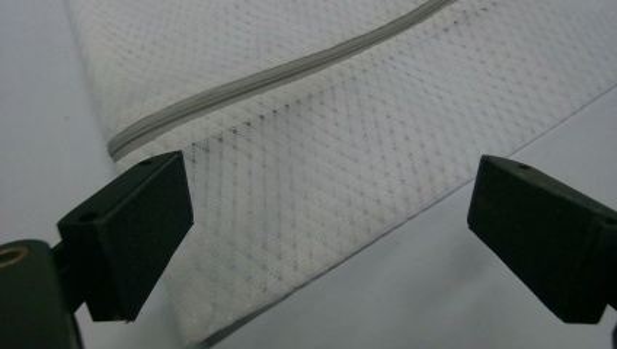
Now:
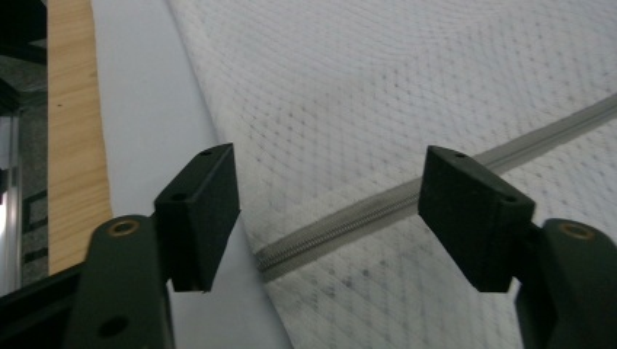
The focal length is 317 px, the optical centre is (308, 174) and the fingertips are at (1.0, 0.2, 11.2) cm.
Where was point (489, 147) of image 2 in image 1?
[316, 51]
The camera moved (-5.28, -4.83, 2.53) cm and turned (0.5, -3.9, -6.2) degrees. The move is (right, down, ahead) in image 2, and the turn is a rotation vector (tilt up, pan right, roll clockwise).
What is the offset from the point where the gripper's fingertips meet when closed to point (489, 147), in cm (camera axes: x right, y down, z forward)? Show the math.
Same point in image 1: (316, 51)
Lens distortion: small
Corrected for the turn = (316, 51) rotated by (-0.5, 3.9, 6.2) degrees = (351, 56)
Shift in x = 351 - 489 = -138 px
Pixels from centre = 351 - 308 = 43 px
Depth = (focal length * move right - pixels from centre * move ahead) / shift = (317 * (-5.28) - 43 * 2.53) / (-138) = (-1673.76 - 108.79) / (-138) = -1782.55 / (-138) = 12.9 cm
Right of the camera = (x - centre x) * depth / focal length = (489 - 308) * 12.9 / 317 = 7.4 cm
Down from the camera = (y - centre y) * depth / focal length = (147 - 174) * 12.9 / 317 = -1.1 cm
From the fingertips = (right, down, depth) - fingertips = (7.4, -1.1, 12.9) - (1.0, 0.2, 11.2) = (6.4, -1.3, 1.7) cm
Would closing now pinch that exact spot? no
